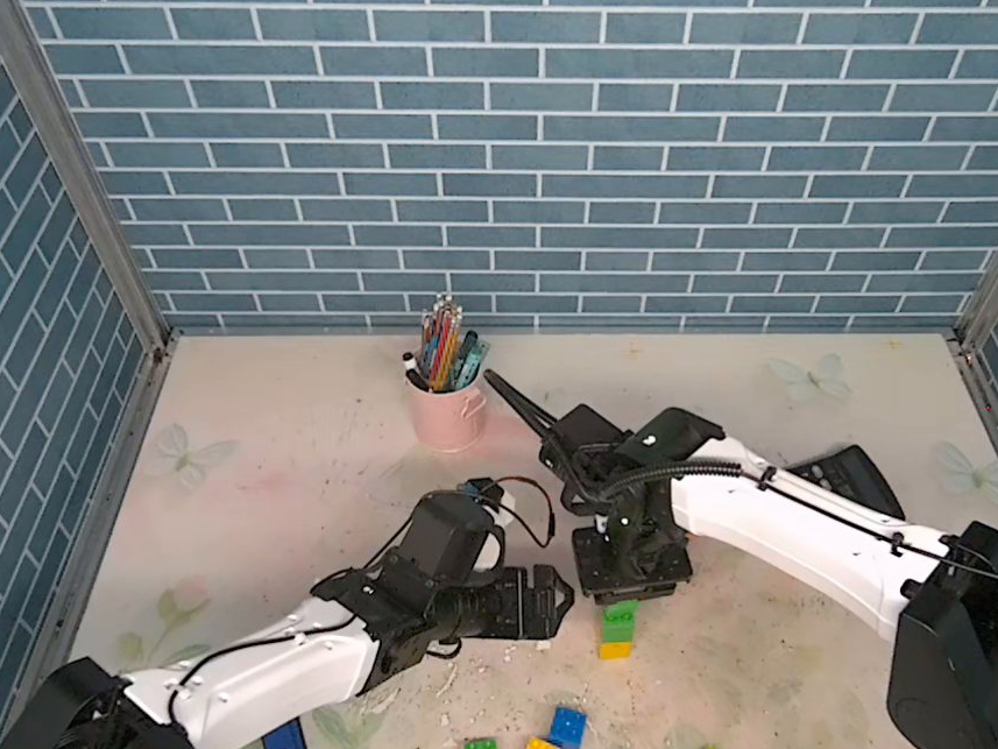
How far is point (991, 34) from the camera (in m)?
0.937
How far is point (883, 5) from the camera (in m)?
0.914
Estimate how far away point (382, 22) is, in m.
0.918
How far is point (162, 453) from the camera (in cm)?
110.6
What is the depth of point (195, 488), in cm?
106.2
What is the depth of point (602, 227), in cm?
112.7
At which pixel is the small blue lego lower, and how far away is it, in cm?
(568, 729), 83.8 cm
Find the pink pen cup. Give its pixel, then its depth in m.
(448, 421), 1.055 m
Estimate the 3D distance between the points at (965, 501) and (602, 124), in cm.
64.4
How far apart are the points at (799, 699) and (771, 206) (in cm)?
60.4
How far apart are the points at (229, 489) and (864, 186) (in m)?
0.884
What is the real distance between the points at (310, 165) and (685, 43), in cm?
47.0
